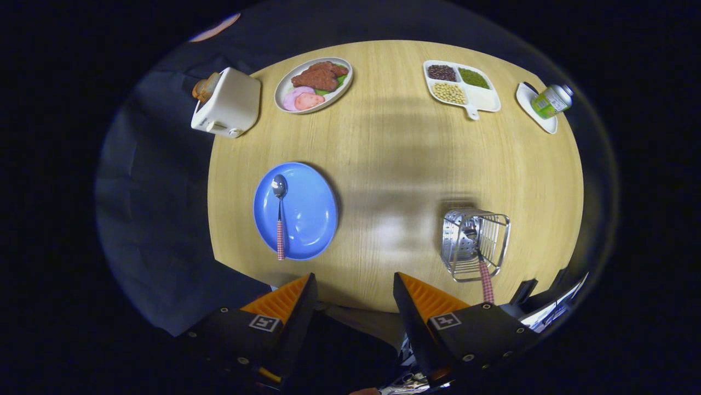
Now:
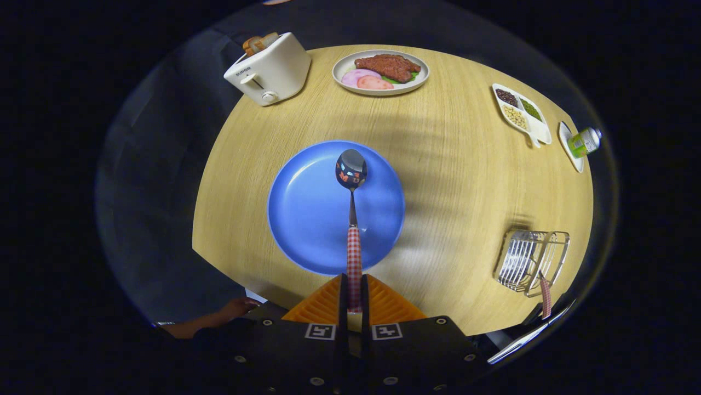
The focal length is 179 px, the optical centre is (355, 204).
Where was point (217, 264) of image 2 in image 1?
[237, 267]
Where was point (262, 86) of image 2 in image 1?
[225, 126]
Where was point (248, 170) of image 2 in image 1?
[238, 193]
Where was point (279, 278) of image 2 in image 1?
[278, 267]
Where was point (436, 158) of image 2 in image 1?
[363, 156]
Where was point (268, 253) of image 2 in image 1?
[266, 250]
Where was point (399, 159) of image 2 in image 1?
[334, 165]
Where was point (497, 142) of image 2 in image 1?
[426, 124]
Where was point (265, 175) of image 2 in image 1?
[250, 194]
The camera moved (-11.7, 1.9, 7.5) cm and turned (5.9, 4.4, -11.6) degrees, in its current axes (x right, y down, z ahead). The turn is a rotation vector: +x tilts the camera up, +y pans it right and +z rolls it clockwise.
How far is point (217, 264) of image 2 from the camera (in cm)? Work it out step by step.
Same point in image 1: (237, 267)
Lens distortion: too large to triangulate
Estimated depth ≈ 31.3 cm
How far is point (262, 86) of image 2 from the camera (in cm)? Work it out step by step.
Same point in image 1: (225, 126)
Lens distortion: too large to triangulate
Estimated depth ≈ 25.5 cm
